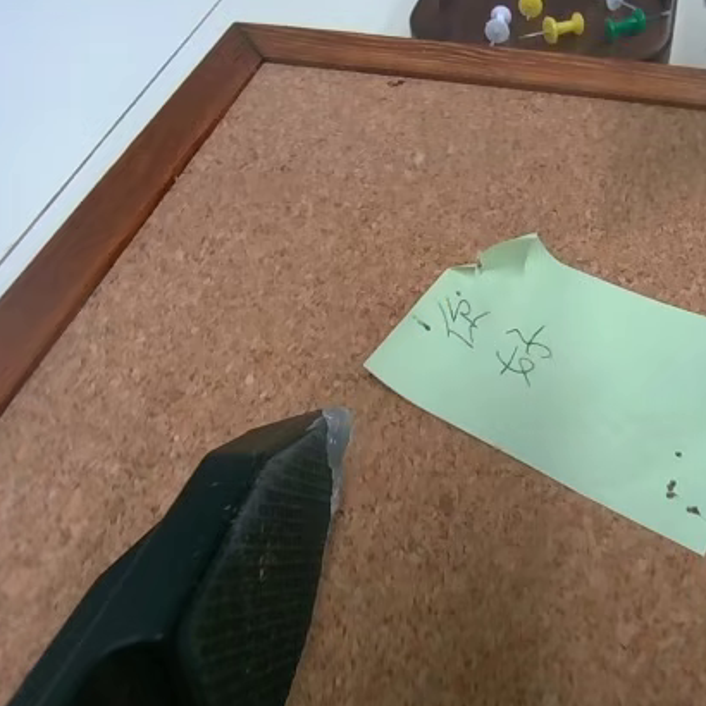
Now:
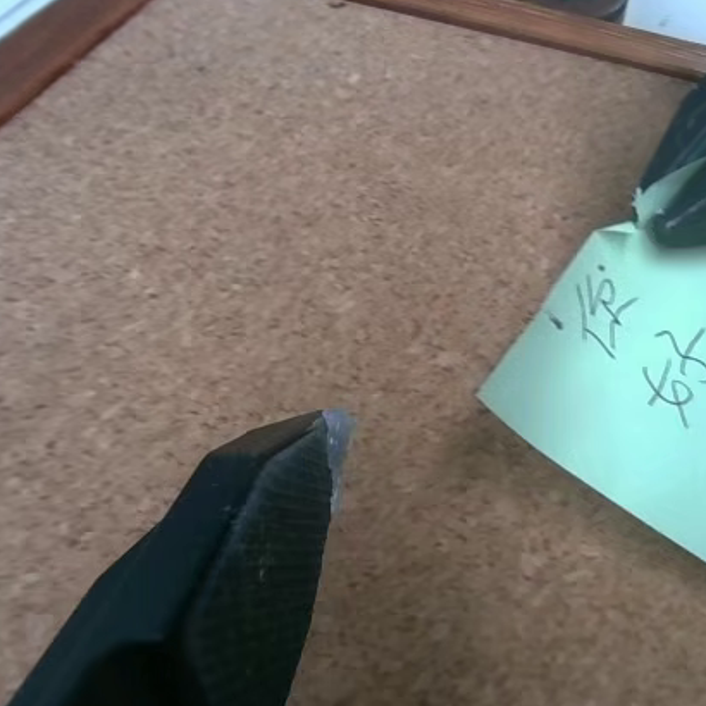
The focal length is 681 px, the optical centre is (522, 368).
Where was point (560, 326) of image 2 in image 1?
moved
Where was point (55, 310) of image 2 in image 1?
[189, 421]
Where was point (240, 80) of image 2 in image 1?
[317, 174]
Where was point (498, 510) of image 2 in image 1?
[591, 581]
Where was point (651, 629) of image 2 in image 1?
out of view
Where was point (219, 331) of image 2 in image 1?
hidden
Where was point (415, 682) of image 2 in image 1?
out of view
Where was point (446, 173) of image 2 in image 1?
[514, 246]
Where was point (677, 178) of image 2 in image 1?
moved
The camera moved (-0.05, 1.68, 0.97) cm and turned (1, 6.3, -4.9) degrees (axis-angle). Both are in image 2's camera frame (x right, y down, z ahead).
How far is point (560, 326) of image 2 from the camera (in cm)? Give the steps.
Same point in image 1: it moved, so can't triangulate
Estimated depth ≈ 11.3 cm
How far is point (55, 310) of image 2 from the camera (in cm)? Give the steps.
Same point in image 1: (189, 421)
Lens distortion: too large to triangulate
Estimated depth ≈ 11.7 cm
